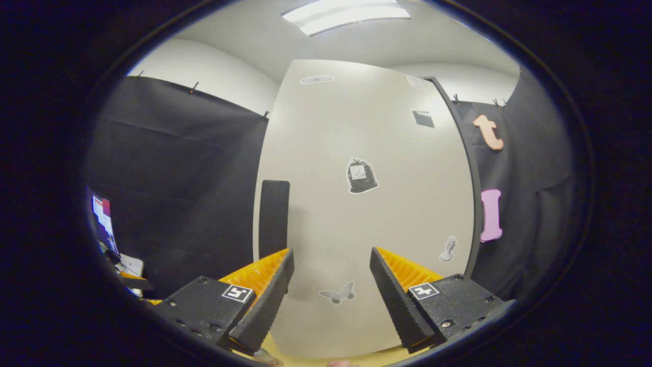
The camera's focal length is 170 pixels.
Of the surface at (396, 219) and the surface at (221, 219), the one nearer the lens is the surface at (396, 219).
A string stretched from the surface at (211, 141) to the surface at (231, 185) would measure 14.1 inches.
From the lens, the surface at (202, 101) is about 25.2 inches away.
